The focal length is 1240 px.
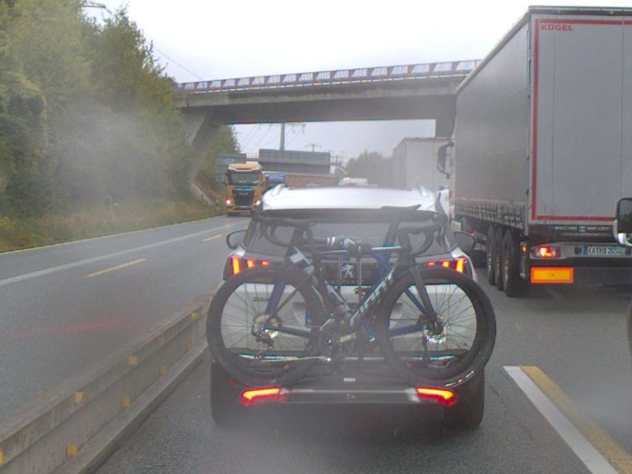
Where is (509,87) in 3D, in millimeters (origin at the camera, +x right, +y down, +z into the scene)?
(2622, -1926, 16644)

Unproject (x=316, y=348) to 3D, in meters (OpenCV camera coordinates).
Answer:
(0.00, 0.60, 7.03)

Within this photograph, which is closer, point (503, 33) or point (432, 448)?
point (432, 448)

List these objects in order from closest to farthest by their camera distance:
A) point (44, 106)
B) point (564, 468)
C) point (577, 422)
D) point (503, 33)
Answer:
1. point (564, 468)
2. point (577, 422)
3. point (503, 33)
4. point (44, 106)

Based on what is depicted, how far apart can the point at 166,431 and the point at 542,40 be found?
1034 cm

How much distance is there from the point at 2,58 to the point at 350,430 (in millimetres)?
42911

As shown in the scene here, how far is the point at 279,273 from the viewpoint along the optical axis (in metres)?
7.00

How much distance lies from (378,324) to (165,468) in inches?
60.5

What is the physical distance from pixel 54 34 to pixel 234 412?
56.1 meters

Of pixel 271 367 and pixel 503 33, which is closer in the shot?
pixel 271 367

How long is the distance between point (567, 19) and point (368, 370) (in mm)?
10615

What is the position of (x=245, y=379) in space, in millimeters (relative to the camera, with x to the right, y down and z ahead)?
(-391, 756, 6989)

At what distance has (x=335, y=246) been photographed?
7.11m

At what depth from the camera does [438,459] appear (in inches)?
270

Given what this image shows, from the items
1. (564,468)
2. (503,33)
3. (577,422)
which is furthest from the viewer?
(503,33)

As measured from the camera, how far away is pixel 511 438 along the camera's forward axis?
6.86 m

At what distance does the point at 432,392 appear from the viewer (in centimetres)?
697

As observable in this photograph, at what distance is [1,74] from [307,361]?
3911 centimetres

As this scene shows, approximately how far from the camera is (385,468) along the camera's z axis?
6.90m

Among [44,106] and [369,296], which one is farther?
[44,106]

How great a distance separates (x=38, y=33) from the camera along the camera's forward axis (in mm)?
57828

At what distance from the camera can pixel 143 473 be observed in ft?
22.4

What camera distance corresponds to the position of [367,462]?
22.5 feet
